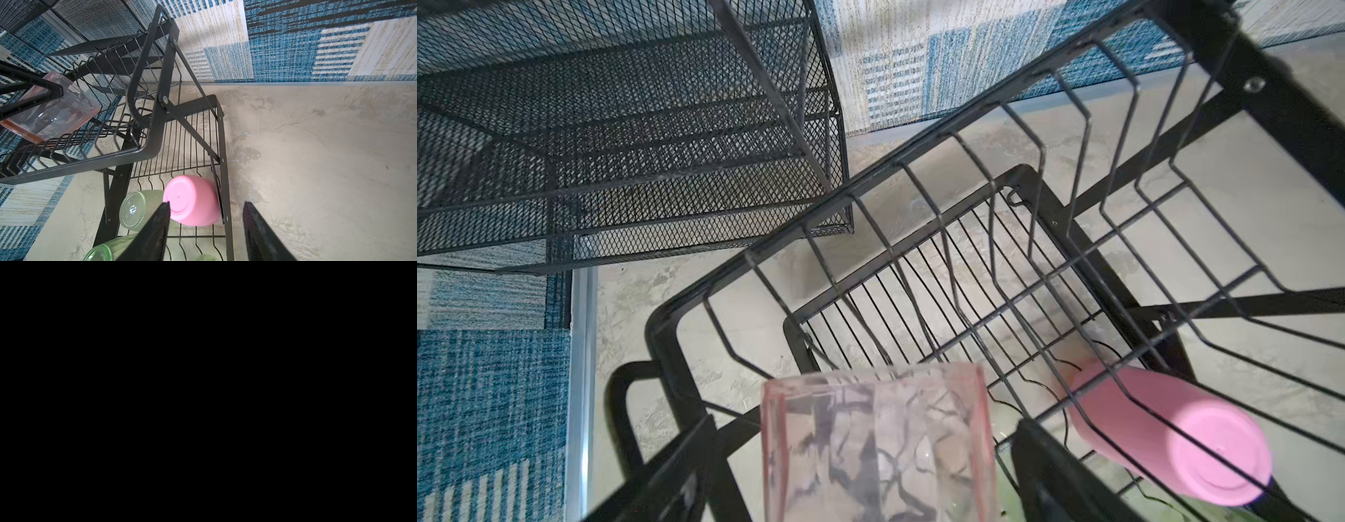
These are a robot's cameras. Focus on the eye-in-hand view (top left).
Input: what is distance of the translucent reddish-pink cup at (x=56, y=110) to the camera
Roughly is fine. Say it as you would aloud.
Output: Twenty-two centimetres
Input: what is distance of the spot at (x=351, y=137) to the camera
Roughly is fine. Say it as you would aloud.
Output: Twenty-seven centimetres
Input: what is distance of the spot at (x=54, y=78) to the camera
Roughly is fine. Say it as you would aloud.
Output: Twenty-three centimetres
Input: what is distance of the spot at (x=197, y=58) to the camera
Roughly is fine. Say it as you would aloud.
Output: Forty-five centimetres
Input: what is distance of the spot at (x=312, y=193) to the camera
Roughly is fine. Say it as you would aloud.
Output: Twenty-six centimetres
Input: what is distance of the spot at (x=291, y=129) to the camera
Roughly is fine. Say it as you would aloud.
Output: Thirty-two centimetres
